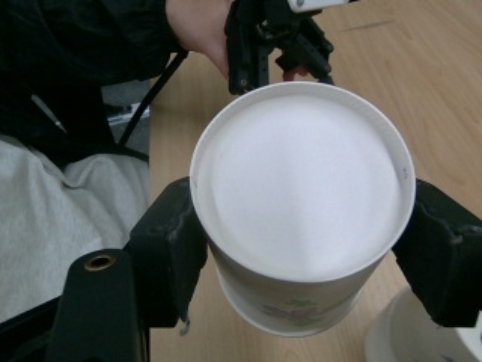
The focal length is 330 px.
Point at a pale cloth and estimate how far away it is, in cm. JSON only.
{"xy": [39, 214], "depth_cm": 32.4}
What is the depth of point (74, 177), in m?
0.42
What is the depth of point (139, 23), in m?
0.34
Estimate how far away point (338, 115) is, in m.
0.09
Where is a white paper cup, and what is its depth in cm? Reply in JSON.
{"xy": [303, 177], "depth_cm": 8.6}
